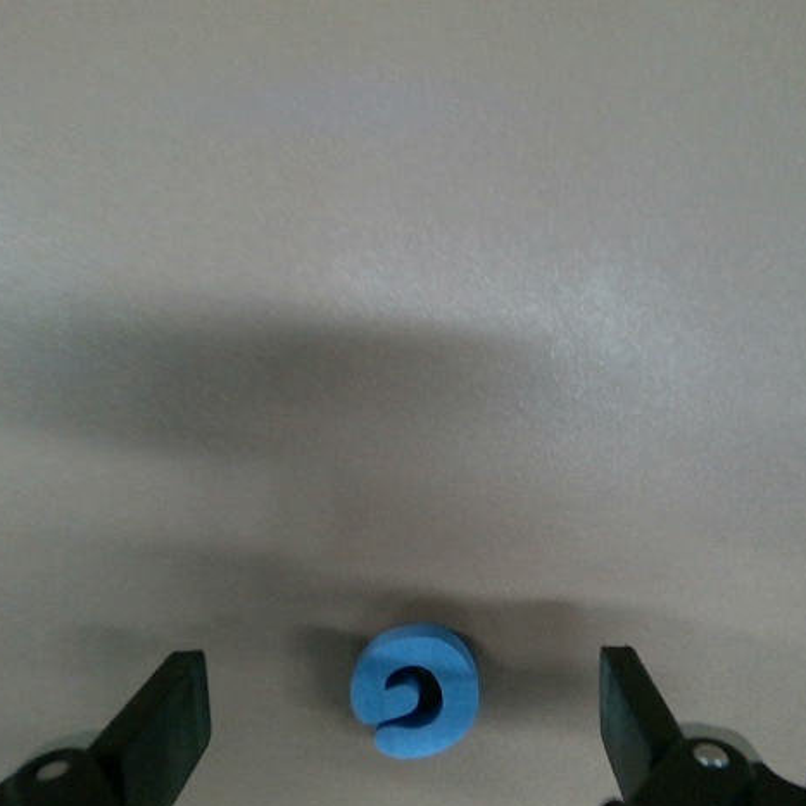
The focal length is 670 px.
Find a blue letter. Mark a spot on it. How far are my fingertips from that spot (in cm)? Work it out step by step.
Where the fingertips would meet: at (404, 660), depth ≈ 16.4 cm
Blue letter: at (415, 692), depth ≈ 16.6 cm
Forward = object depth - fingertip depth = 16.6 - 16.4 = 0.2 cm
Right of the fingertips ≈ 0.2 cm
Down from the fingertips ≈ 0.9 cm
Distance = √(forward² + right² + down²) = √(0.2² + 0.2² + 0.9²) = 0.9 cm
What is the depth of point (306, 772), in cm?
17.3
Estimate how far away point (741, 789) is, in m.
0.097
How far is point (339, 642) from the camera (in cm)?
17.0
